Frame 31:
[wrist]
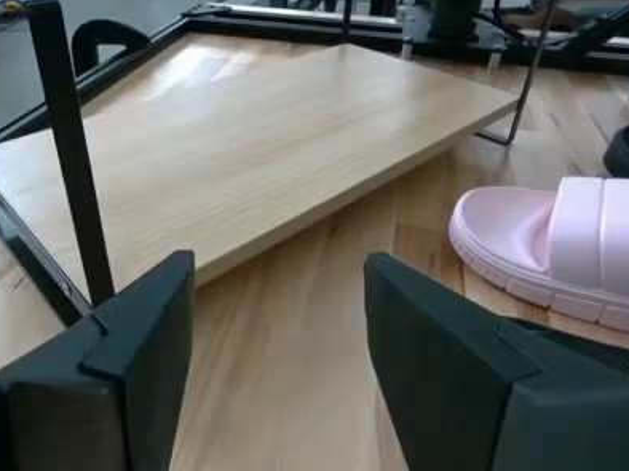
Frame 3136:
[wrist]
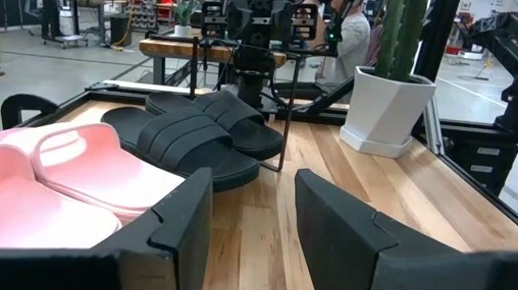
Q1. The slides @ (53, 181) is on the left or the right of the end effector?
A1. Left.

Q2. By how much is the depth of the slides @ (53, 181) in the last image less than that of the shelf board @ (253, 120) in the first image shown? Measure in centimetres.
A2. 11.8 cm.

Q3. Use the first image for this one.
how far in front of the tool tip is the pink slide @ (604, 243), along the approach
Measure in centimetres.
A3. 14.7 cm.

